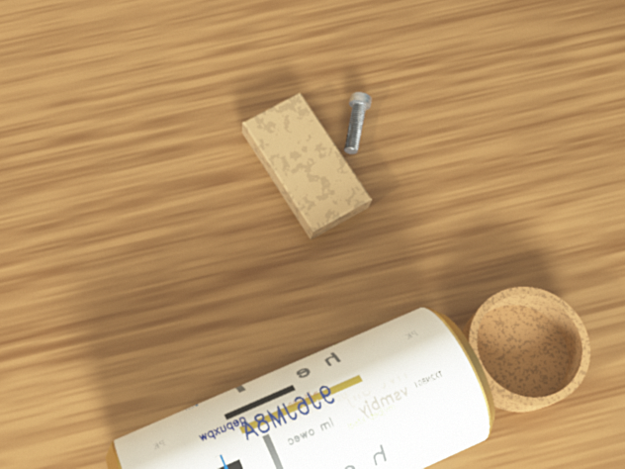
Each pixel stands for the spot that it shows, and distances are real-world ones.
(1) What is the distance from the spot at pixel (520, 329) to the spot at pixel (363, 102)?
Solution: Approx. 12 centimeters
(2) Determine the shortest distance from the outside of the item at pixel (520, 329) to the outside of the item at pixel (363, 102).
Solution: Approx. 8 centimeters
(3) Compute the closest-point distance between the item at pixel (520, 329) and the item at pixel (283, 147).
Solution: Approx. 6 centimeters
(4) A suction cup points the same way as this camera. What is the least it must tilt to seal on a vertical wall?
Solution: Approx. 71°
